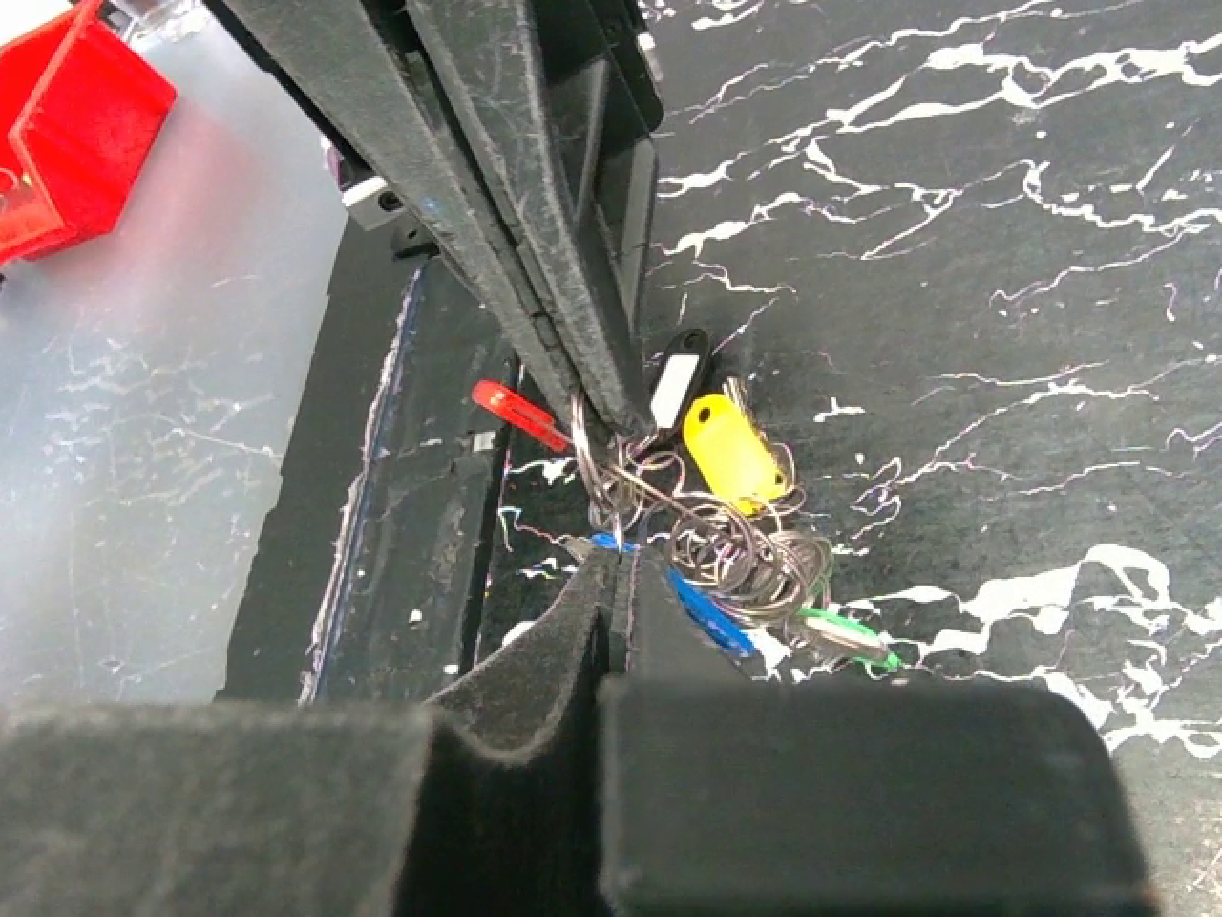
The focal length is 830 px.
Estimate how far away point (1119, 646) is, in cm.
21.0
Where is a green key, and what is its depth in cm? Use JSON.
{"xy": [848, 631], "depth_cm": 23.8}
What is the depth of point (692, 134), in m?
0.367
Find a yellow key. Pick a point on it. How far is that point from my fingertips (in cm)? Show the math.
Where the fingertips would meet: at (620, 565), depth ~ 14.9 cm
Yellow key: at (736, 449), depth ~ 27.1 cm
Forward = object depth - fingertip depth = 27.1 - 14.9 = 12.2 cm
Right of the fingertips ~ 3.1 cm
Down from the fingertips ~ -2.3 cm
Total distance = sqrt(forward**2 + right**2 + down**2) = sqrt(12.2**2 + 3.1**2 + (-2.3)**2) = 12.8 cm
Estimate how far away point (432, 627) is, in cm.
30.9
